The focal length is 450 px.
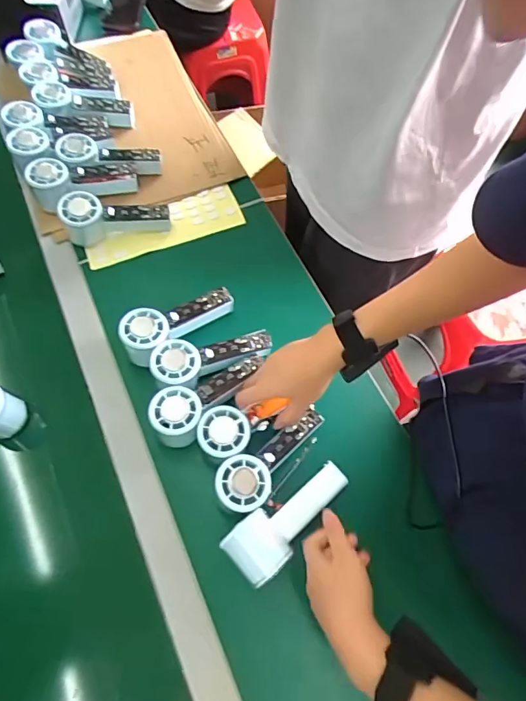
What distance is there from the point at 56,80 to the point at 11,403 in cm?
51.0

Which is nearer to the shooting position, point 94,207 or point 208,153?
point 94,207

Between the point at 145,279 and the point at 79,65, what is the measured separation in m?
0.400

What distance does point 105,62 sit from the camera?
72.9 cm

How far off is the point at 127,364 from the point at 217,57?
3.540 feet

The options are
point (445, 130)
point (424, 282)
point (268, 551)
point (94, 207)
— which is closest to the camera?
point (424, 282)

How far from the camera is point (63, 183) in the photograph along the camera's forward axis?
62.0 centimetres

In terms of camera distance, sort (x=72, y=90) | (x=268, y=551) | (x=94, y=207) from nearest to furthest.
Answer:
1. (x=268, y=551)
2. (x=94, y=207)
3. (x=72, y=90)

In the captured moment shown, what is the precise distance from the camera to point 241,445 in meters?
0.485

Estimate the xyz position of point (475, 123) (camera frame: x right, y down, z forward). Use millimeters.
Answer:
(238, -255, 503)

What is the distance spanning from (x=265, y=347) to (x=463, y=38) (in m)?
0.371

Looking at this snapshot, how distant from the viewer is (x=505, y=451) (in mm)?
366

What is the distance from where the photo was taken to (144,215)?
24.41 inches

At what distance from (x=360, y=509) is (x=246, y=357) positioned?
22.2 cm

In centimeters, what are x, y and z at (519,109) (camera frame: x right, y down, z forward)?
(29.7, -27.9, 52.1)

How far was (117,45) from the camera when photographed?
76.5cm

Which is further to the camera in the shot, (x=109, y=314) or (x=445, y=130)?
(x=109, y=314)

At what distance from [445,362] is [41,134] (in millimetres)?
865

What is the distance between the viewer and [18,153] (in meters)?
0.624

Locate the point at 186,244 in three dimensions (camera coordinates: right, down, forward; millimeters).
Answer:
(-112, -154, 650)

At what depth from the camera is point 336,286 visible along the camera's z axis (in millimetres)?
729

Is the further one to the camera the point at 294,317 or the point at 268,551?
the point at 294,317

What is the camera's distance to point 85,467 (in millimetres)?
1042
